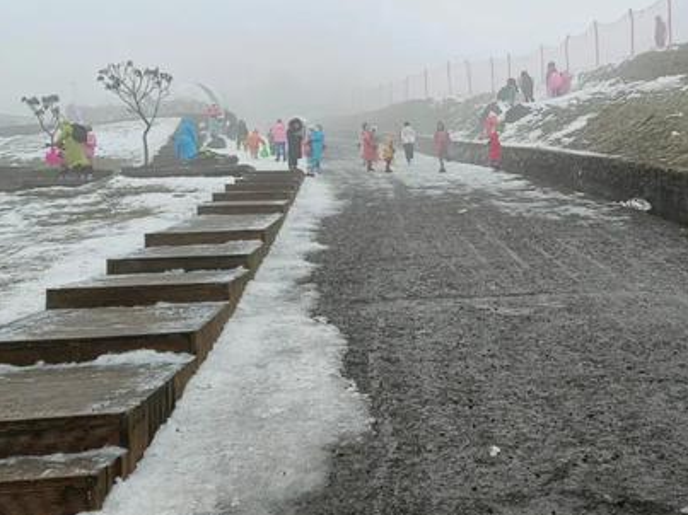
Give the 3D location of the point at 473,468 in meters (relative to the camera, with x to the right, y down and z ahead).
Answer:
(0.53, 0.86, 3.00)

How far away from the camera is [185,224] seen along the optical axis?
926 centimetres

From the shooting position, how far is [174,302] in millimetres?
5486

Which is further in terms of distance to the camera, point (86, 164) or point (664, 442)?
point (86, 164)

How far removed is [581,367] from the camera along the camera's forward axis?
4161mm

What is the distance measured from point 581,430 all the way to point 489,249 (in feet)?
16.5

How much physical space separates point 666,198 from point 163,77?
66.8 feet

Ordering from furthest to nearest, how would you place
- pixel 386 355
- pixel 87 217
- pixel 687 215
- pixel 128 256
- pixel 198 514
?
pixel 87 217 > pixel 687 215 > pixel 128 256 > pixel 386 355 > pixel 198 514

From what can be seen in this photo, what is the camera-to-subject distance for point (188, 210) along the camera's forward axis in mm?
12240

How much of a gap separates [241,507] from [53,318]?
107 inches

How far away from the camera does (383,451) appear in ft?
10.6

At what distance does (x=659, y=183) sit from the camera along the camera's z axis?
400 inches

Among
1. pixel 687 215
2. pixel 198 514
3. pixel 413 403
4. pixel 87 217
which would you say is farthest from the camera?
pixel 87 217

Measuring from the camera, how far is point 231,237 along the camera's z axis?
26.1 feet

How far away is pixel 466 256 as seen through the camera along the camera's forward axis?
7.87 m

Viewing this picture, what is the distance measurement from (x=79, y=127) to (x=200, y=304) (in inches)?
680

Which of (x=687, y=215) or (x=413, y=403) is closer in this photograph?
(x=413, y=403)

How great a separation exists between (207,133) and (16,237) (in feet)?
96.5

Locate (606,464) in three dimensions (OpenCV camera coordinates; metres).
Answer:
(1.07, 0.84, 2.94)

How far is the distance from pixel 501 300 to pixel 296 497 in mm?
3377

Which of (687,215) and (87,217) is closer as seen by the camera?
(687,215)

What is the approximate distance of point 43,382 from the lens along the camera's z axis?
379 cm

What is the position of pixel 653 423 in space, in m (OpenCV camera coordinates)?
(1.43, 0.77, 3.32)
